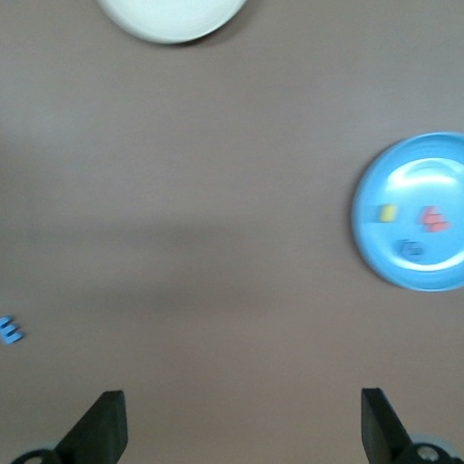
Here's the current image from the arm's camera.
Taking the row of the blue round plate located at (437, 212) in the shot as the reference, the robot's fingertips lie below it.
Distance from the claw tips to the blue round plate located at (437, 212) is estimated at 426 mm.
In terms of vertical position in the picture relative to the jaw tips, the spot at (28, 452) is further down.
